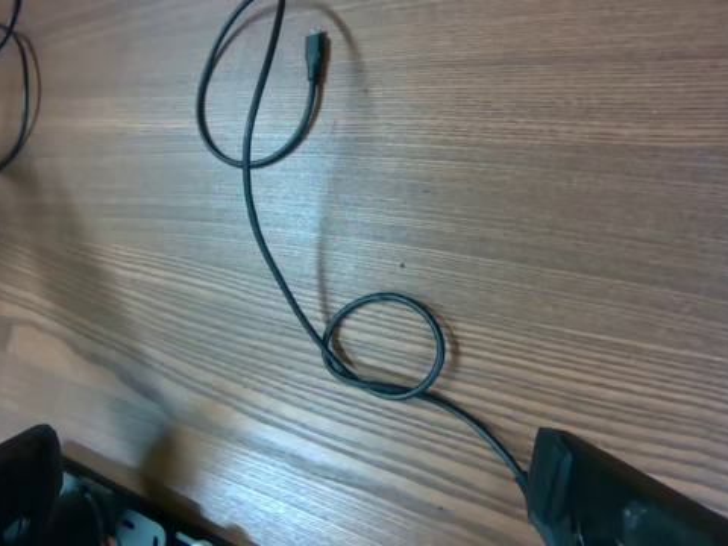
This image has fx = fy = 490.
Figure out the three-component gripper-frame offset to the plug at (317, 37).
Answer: right by 0.8 centimeters, up by 8.0 centimeters and forward by 36.8 centimeters
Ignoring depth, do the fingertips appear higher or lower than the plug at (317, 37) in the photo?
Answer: lower
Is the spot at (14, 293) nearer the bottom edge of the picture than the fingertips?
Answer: no
